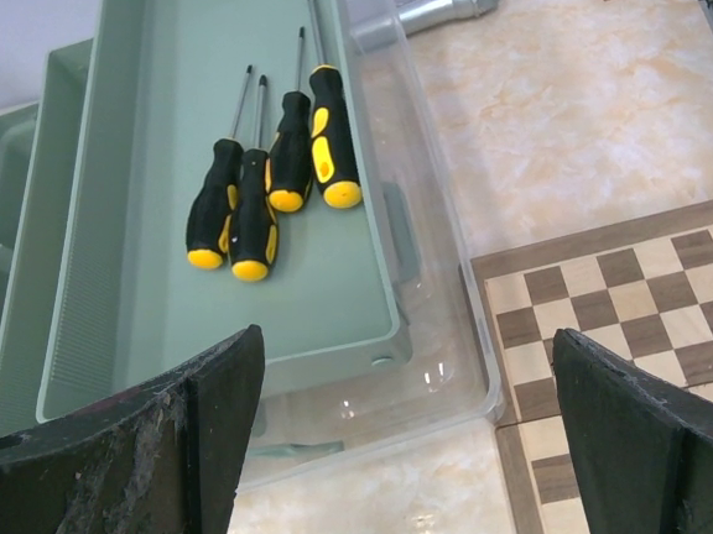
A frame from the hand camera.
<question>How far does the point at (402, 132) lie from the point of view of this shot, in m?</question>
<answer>Approximately 0.570 m</answer>
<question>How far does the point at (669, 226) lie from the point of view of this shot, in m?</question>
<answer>Approximately 0.413 m</answer>
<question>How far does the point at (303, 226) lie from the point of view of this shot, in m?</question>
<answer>Approximately 0.303 m</answer>
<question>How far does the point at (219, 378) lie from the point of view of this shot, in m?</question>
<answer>Approximately 0.118 m</answer>
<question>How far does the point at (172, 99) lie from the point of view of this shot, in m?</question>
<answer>Approximately 0.387 m</answer>
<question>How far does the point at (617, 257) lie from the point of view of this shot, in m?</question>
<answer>Approximately 0.417 m</answer>
